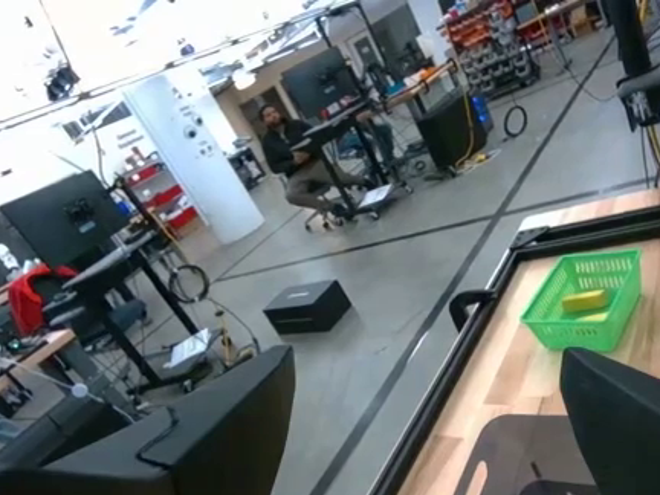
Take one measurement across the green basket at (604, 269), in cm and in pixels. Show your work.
Actual size ≈ 12.4 cm
Edges: (532, 300), (637, 300)
Size in the image = 637 − 532 = 105 px
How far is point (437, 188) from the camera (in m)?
4.162
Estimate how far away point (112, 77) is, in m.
4.467
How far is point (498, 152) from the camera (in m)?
4.167
